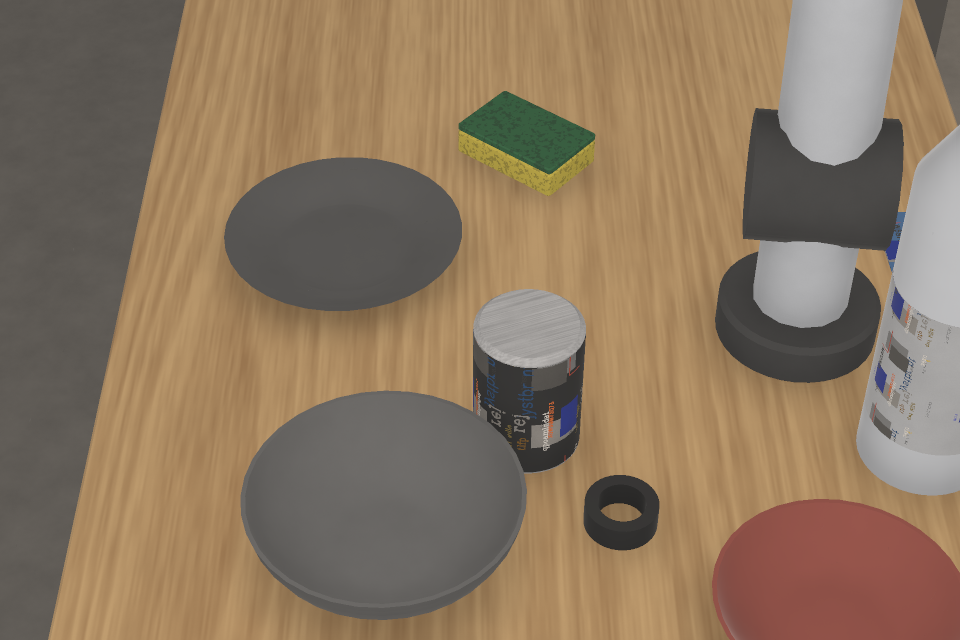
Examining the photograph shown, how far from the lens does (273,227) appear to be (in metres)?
1.364

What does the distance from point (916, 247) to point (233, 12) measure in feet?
2.528

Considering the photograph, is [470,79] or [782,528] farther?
[470,79]

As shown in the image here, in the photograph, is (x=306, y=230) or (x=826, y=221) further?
(x=306, y=230)

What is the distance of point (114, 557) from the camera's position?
1.132 metres

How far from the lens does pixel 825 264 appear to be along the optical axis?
47.34 inches

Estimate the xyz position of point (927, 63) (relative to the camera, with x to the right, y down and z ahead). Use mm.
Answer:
(398, -228, 1544)

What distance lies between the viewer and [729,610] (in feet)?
3.522

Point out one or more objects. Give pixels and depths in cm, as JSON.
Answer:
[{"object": "plate", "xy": [343, 234], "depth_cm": 136.4}, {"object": "can", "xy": [531, 374], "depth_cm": 111.6}]

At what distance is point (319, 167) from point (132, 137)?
1.406 m

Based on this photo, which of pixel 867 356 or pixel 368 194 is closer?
pixel 867 356

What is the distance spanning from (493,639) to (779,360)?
1.004 ft

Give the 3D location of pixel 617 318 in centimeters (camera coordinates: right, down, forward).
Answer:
(10.3, -0.1, 130.0)

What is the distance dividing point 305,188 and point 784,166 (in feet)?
1.371

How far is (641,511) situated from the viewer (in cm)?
116.0

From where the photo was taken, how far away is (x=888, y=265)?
52.96 inches

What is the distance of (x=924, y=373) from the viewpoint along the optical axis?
3.621ft

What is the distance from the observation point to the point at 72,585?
1.116 m
